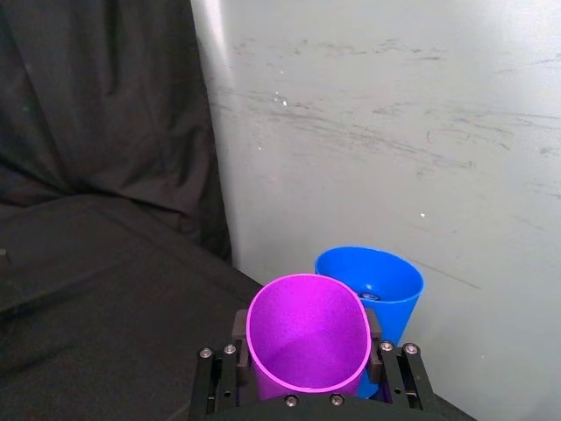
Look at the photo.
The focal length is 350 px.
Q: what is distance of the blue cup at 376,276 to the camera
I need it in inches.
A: 11.4 inches
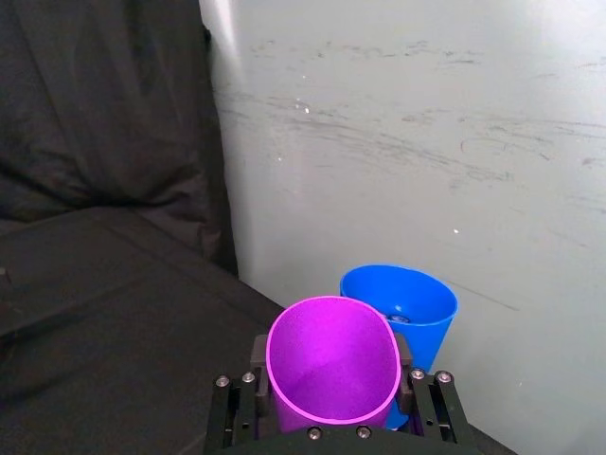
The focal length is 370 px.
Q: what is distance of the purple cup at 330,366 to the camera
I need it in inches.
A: 6.8 inches
